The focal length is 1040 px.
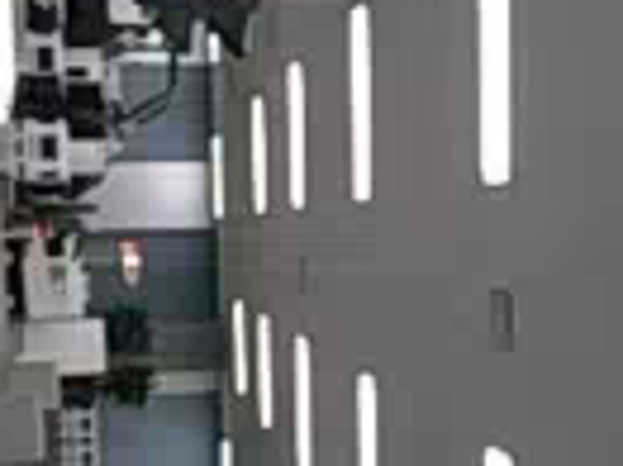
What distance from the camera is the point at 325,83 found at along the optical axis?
7.76 metres

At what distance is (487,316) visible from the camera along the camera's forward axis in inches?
181.40

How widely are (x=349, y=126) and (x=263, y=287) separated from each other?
358.2 centimetres

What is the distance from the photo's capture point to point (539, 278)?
159.77 inches

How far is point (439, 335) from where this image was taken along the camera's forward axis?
17.291 feet

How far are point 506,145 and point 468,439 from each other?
143.7 cm

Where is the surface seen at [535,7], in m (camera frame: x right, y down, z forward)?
(0.870, -0.873, 4.084)

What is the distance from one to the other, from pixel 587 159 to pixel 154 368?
28.583 ft

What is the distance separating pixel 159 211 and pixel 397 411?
6.15 meters

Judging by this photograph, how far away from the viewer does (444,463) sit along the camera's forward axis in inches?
205.68

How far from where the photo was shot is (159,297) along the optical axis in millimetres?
11739

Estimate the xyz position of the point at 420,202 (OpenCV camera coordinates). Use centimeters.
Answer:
(59.1, -15.7, 561.4)

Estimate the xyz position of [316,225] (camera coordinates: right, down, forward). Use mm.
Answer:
(37, -41, 8135)

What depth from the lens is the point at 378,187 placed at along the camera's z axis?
21.095ft

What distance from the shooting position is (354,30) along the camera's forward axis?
270.52 inches

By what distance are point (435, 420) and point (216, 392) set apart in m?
6.67

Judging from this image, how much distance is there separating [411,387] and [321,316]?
7.957 feet

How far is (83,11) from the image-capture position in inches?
366.68
